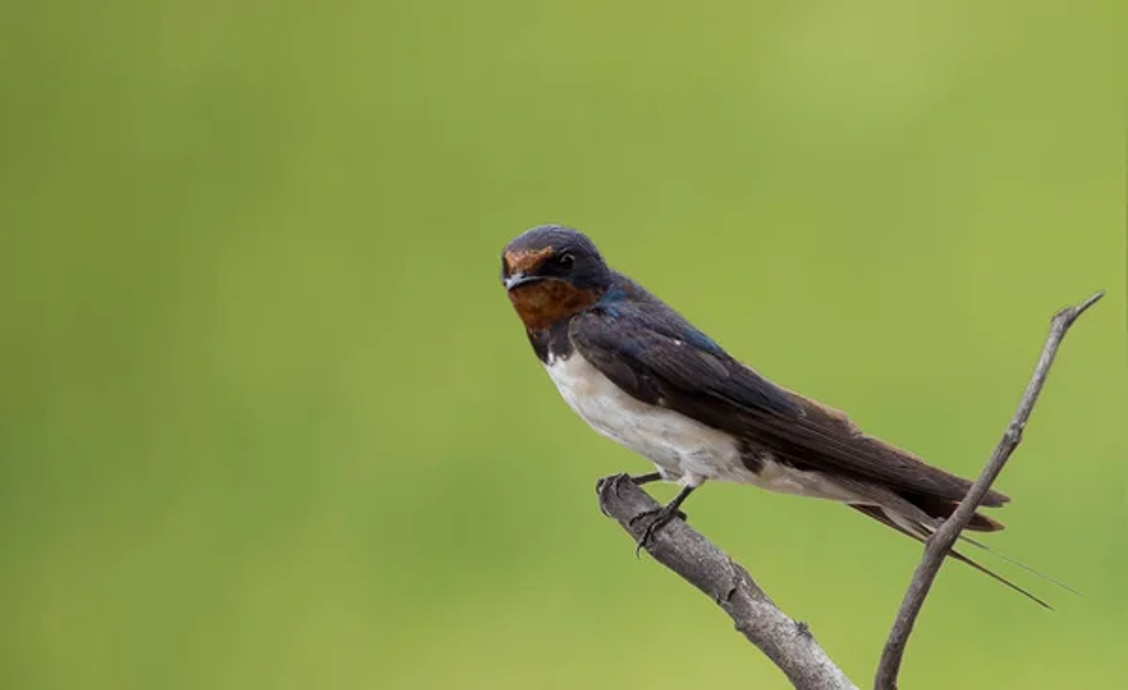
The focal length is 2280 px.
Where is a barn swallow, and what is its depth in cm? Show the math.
Position in the image: (705, 399)
Edges: (502, 282), (1044, 602)
Size in the image = √((1044 − 502)² + (602 − 282)²) = 629 px
True size ≈ 15.7 cm
Distance = focal length × true size ÷ size in the image = 2280 × 15.7 ÷ 629 = 56.9 cm
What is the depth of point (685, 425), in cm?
56.9
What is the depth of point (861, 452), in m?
0.550
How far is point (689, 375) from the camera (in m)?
0.568
